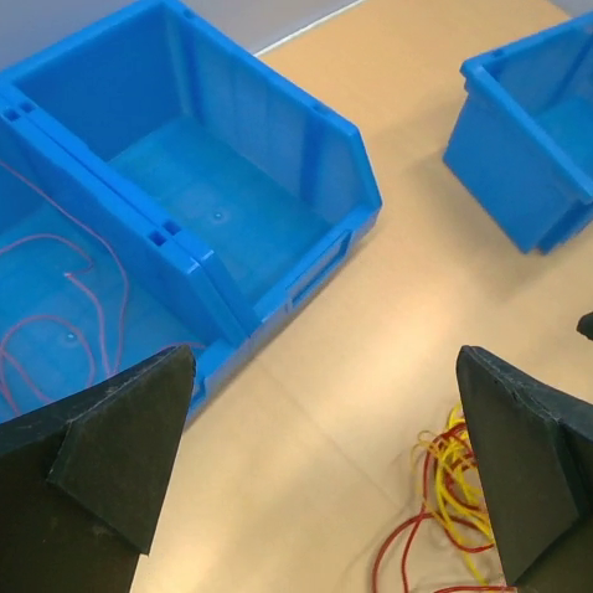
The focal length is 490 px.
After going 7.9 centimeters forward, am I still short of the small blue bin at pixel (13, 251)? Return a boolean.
True
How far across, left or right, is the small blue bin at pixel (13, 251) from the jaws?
Left by 25.8 centimeters
